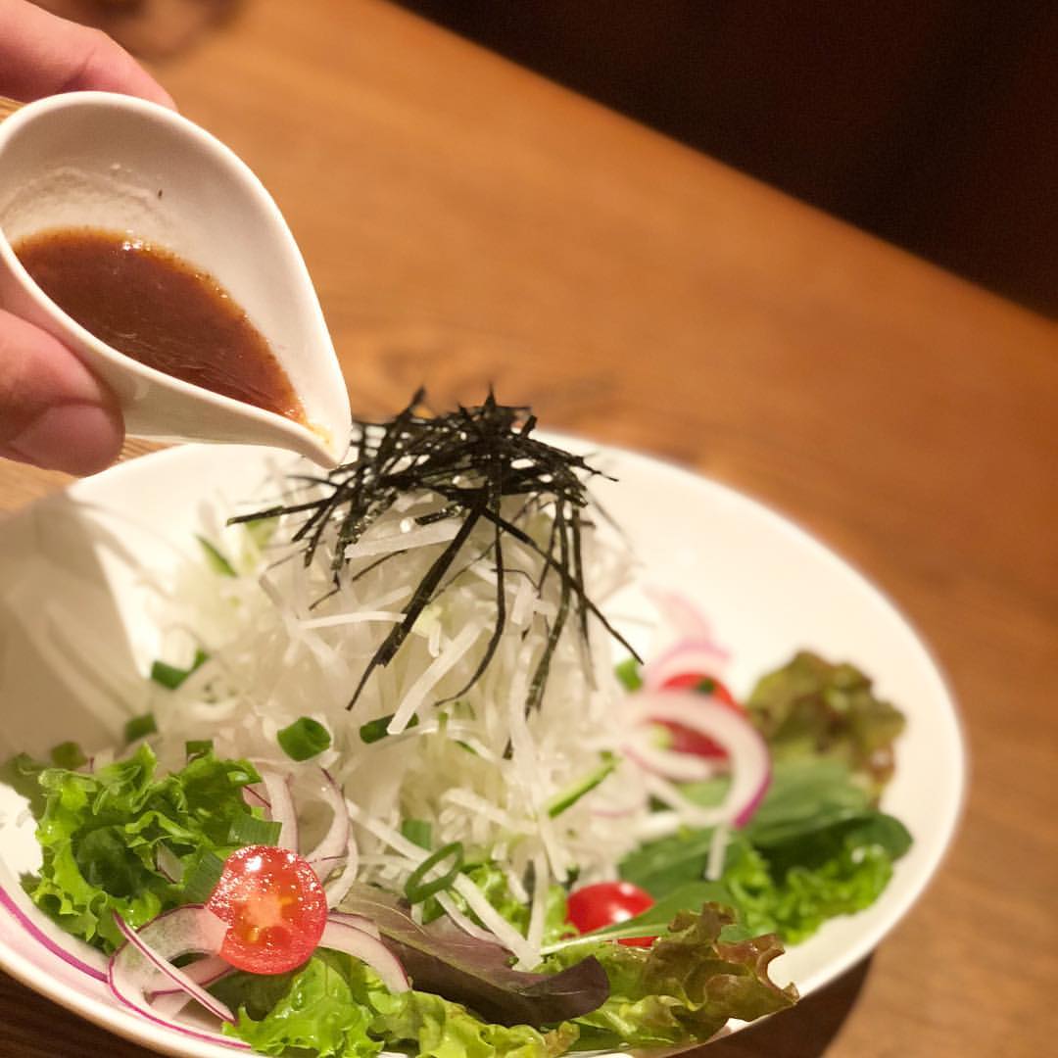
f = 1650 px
Before I go further, how long is the brown salad dressing?
A: 6.0 centimeters B: 3.4 centimeters
=> A
Please estimate how far the brown salad dressing @ (160,312) lies from the chopped green onion @ (581,786).
A: 13.6 centimeters B: 23.3 centimeters C: 4.7 centimeters D: 8.0 centimeters
=> A
Jaw opening for the sliced red onion @ (722,733)?
A: 1.3 centimeters B: 2.5 centimeters C: 4.9 centimeters D: 0.7 centimeters
=> B
Which object has the greater depth, the brown salad dressing or the chopped green onion @ (581,786)?
A: the chopped green onion B: the brown salad dressing
=> A
When you look at this picture and think about how far things are from the camera, which would you say is nearer, the sliced red onion @ (722,733) or the red cherry tomato @ (268,909)?
A: the red cherry tomato B: the sliced red onion
=> A
